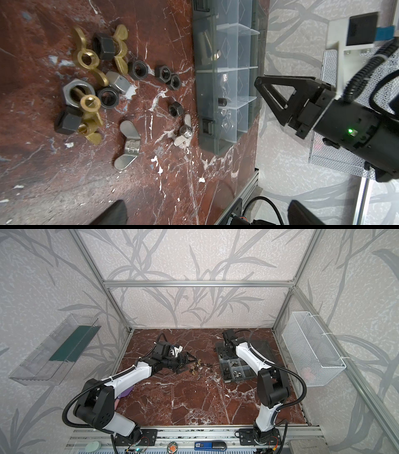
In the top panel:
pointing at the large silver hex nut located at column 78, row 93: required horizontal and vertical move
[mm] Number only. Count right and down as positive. [-115, -43]
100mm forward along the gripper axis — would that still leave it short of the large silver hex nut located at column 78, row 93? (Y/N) N
